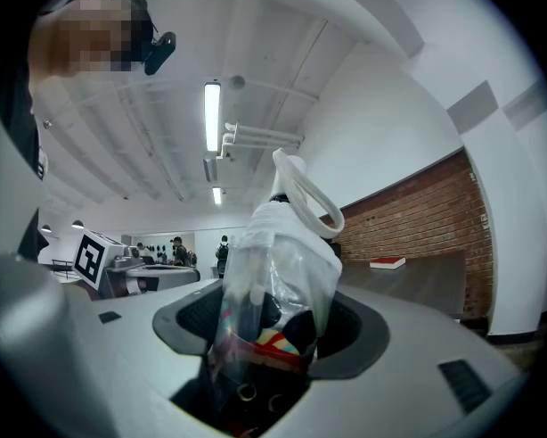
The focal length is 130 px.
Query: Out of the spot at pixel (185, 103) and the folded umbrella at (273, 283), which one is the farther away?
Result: The spot at pixel (185, 103).
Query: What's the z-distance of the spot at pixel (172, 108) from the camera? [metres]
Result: Roughly 1.590 metres.
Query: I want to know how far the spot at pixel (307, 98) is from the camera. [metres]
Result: Roughly 1.623 metres.
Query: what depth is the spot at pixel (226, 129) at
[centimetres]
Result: Roughly 196.8 centimetres.
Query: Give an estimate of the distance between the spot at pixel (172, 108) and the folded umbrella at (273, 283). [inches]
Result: Roughly 121.3 inches.
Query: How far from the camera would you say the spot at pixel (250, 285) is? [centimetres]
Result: Roughly 6.6 centimetres.
